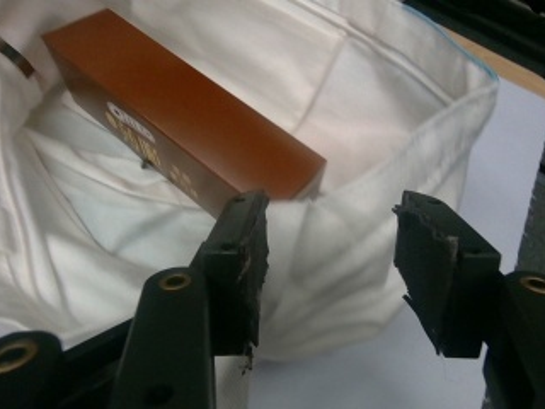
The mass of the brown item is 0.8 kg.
Depth reading at the box @ [183, 111], in mm? Format: JSON -> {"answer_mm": 210}
From this vantage point, how far off is point [147, 101], in mm? Format: JSON -> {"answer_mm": 213}
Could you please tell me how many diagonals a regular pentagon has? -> Five diagonals
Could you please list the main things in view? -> A brown box, white fabric and black gripper fingers
distance from camera to point [191, 51], in mm? Format: JSON -> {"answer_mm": 301}
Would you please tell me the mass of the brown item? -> The mass of the brown item is 0.8 kg.
please estimate depth for point [225, 58]
[mm] Format: JSON -> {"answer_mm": 295}
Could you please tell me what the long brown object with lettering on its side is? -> It is a rectangular box.
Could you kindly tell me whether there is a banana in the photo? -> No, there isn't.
